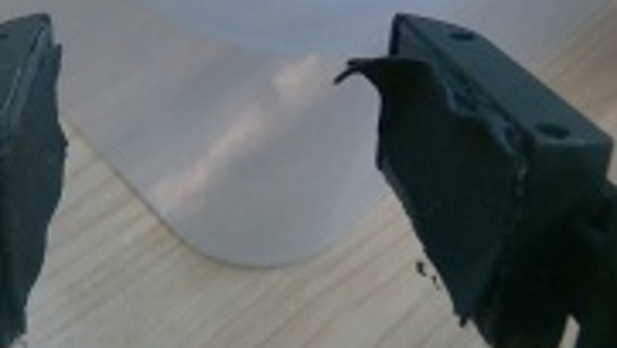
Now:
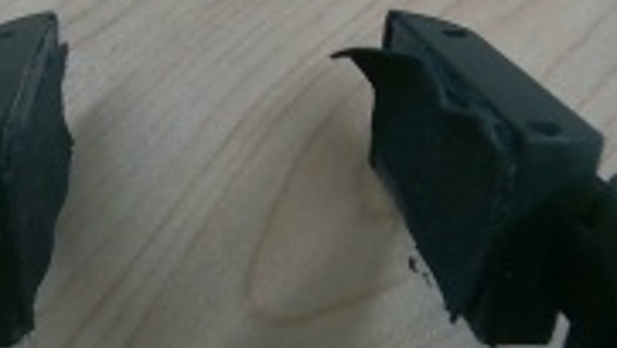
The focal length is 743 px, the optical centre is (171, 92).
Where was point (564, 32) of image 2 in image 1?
[395, 315]
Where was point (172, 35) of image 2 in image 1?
[136, 312]
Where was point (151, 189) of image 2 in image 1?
out of view
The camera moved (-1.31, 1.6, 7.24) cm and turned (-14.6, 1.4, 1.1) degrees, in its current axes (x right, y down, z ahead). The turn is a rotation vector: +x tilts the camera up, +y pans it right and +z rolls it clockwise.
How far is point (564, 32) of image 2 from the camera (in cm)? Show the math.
Same point in image 1: (395, 315)
Lens distortion: small
With the camera's turn undone = (395, 315) rotated by (14.6, -1.4, -1.1) degrees = (369, 115)
Parallax in x = 369 − 564 = -195 px
Pixels from centre = 369 − 171 = 198 px
Depth = (focal length × move right − pixels from centre × move ahead) ÷ parallax = (743 × (-1.31) − 198 × 7.24) ÷ (-195) = (-973.33 − 1433.52) ÷ (-195) = -2406.85 ÷ (-195) = 12.3 cm
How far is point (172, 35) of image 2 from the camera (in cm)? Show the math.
Same point in image 1: (136, 312)
Lens distortion: small
With the camera's turn undone = (136, 312) rotated by (14.6, -1.4, -1.1) degrees = (122, 117)
Parallax in y = 117 − 35 = 82 px
Pixels from centre = 117 − 92 = 25 px
Depth = (focal length × move down − pixels from centre × move ahead) ÷ parallax = (743 × 1.6 − 25 × 7.24) ÷ 82 = (1188.8 − 181) ÷ 82 = 1007.8 ÷ 82 = 12.3 cm
